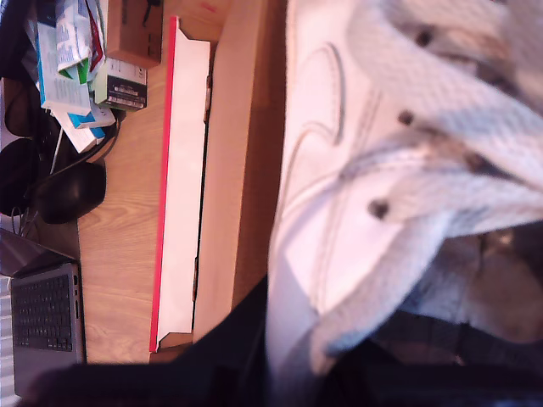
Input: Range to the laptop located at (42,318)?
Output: Somewhere near 69.0 cm.
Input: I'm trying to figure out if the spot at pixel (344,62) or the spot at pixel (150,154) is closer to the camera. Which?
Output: The nearer one is the spot at pixel (344,62).
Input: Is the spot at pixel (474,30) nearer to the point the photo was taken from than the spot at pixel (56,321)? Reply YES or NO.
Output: YES
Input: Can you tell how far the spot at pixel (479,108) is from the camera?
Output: Maybe 6.7 cm.
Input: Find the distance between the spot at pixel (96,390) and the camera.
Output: It's 5.3 cm away.
